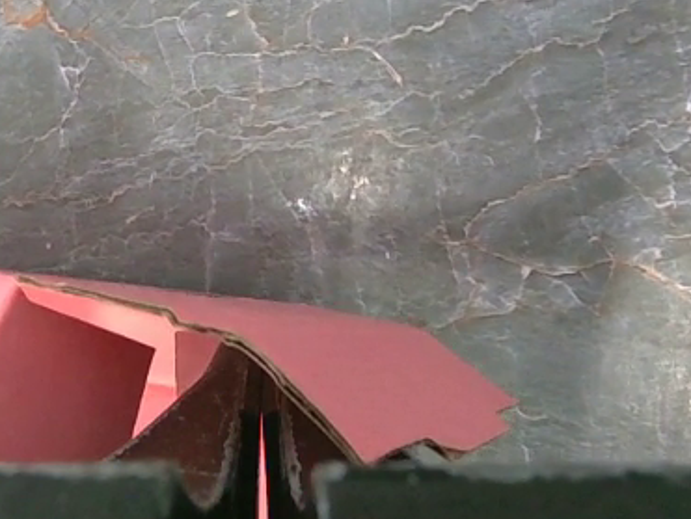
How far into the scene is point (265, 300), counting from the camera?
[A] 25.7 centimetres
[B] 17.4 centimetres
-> [B] 17.4 centimetres
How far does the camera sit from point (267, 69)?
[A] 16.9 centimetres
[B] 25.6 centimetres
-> [A] 16.9 centimetres
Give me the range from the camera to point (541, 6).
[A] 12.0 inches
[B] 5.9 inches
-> [B] 5.9 inches
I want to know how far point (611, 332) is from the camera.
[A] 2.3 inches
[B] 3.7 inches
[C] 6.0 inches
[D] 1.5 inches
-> [C] 6.0 inches
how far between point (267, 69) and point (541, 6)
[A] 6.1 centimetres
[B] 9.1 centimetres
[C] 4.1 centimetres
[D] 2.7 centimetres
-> [A] 6.1 centimetres
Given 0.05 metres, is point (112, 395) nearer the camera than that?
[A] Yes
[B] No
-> [B] No
